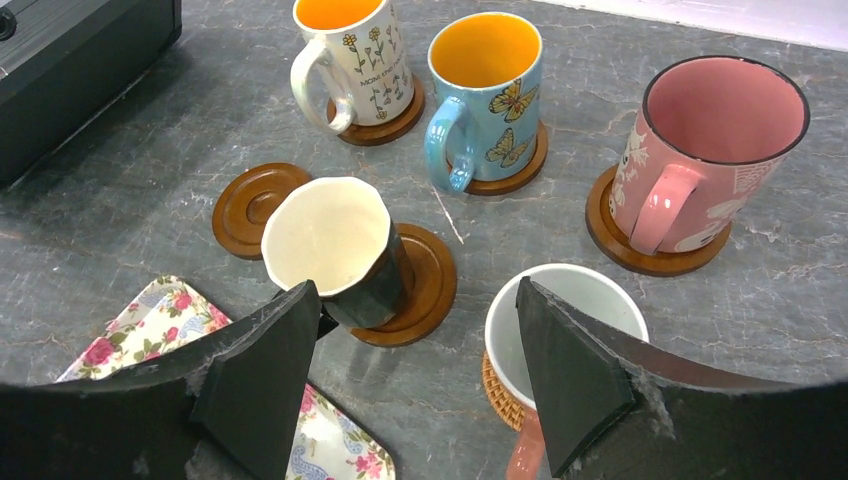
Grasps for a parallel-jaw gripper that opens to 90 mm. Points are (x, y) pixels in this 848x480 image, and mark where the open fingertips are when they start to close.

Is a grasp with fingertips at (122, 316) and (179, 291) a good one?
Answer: No

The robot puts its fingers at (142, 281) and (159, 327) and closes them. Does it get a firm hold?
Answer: Yes

